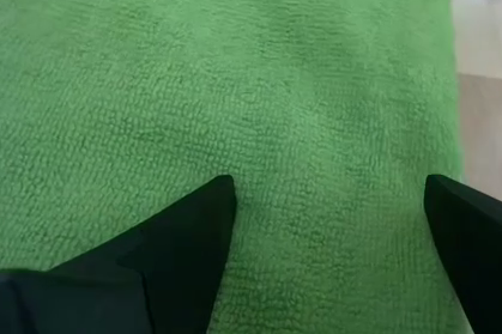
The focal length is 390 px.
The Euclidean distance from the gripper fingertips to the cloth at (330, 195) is 0.2 centimetres.
